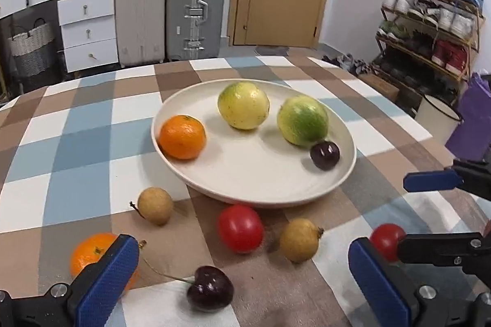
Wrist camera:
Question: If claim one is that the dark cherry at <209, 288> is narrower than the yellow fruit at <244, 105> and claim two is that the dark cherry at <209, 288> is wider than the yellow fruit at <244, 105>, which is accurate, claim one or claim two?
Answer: Claim one

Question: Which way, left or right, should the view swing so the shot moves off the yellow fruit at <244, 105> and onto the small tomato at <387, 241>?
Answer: Right

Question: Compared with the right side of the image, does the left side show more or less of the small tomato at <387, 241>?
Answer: Less

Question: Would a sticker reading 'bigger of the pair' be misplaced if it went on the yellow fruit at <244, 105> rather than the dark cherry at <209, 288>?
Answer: No

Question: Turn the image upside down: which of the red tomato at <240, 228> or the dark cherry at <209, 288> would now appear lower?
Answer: The red tomato

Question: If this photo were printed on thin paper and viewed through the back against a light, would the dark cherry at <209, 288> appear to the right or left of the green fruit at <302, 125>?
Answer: Right

